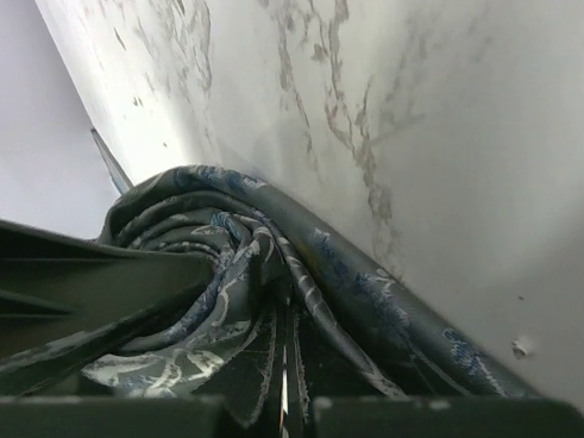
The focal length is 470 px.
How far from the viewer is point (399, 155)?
7.4 centimetres

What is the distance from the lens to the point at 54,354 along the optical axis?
10.8 cm

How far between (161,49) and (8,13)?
46.8 cm

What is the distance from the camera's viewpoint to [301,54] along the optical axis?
0.086 meters

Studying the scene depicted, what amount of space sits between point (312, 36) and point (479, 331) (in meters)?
0.057

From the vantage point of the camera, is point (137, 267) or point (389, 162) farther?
point (137, 267)

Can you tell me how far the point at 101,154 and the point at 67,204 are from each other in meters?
0.095

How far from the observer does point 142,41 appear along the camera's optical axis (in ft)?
0.595

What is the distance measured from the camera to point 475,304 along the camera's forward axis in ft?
0.241

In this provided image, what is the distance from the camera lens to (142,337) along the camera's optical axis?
131mm

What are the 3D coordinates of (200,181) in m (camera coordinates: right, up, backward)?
(-0.030, 0.012, -0.155)

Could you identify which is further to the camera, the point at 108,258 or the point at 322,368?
the point at 108,258

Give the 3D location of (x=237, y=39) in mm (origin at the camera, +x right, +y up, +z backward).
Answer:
(-12, 40, -107)

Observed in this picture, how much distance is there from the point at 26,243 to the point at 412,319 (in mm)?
111

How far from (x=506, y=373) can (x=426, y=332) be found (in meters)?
0.016

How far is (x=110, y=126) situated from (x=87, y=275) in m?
0.318

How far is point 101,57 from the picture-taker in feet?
0.934

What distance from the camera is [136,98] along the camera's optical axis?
246 millimetres

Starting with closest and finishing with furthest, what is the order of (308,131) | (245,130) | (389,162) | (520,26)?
1. (520,26)
2. (389,162)
3. (308,131)
4. (245,130)

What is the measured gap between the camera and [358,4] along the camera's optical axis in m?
0.067

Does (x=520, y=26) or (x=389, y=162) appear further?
(x=389, y=162)

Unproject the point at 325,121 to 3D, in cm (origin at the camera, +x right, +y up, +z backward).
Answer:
(0.6, 1.8, -8.9)

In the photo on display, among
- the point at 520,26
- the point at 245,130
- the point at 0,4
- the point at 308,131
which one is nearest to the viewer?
the point at 520,26
